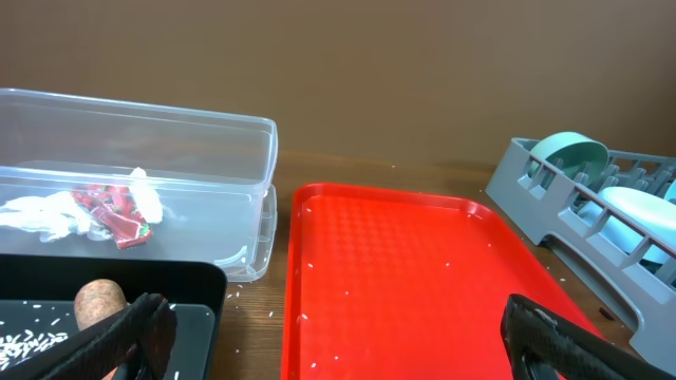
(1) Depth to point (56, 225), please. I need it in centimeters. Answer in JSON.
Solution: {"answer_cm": 30.9}
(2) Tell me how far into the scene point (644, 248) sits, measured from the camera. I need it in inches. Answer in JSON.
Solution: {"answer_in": 13.7}
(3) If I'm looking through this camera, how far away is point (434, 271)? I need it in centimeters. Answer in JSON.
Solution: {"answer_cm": 39.0}
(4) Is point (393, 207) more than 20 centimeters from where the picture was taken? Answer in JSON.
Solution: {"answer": true}
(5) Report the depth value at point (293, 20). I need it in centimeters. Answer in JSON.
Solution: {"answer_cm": 51.7}
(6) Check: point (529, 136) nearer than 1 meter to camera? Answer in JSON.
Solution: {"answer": true}
